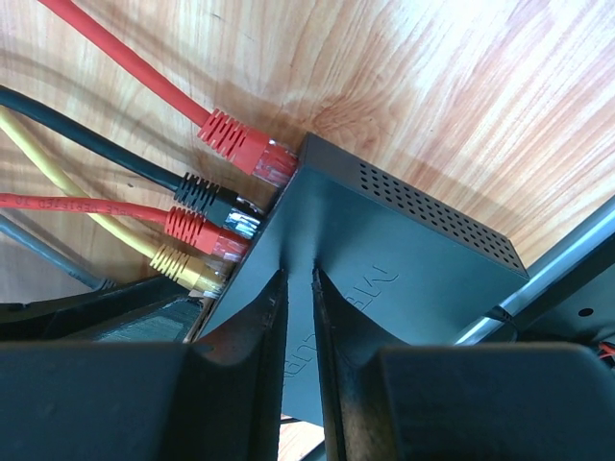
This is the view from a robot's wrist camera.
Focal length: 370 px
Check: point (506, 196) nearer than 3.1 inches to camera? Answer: no
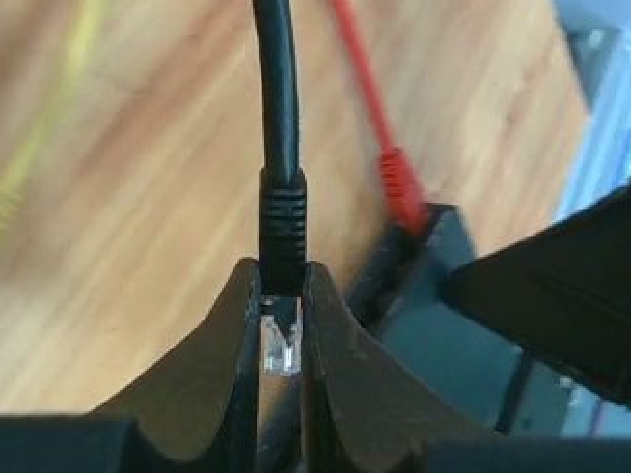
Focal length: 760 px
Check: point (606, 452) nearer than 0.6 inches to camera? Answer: no
